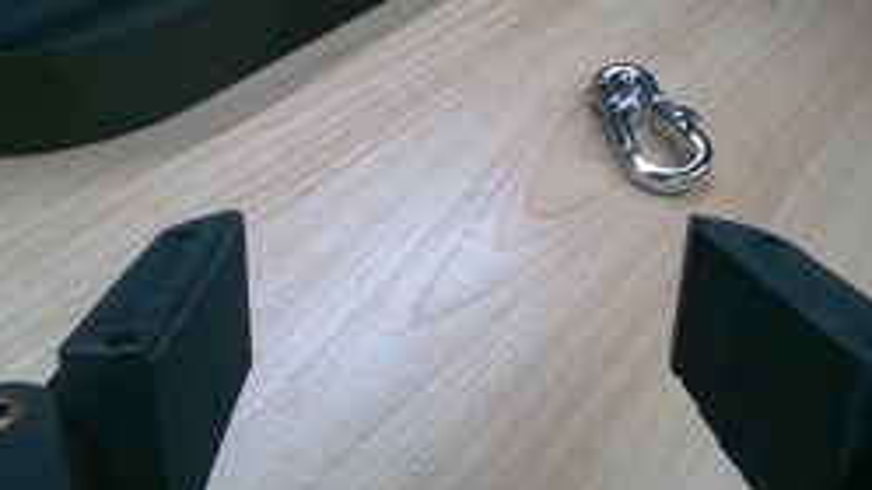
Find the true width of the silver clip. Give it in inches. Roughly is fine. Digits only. 1
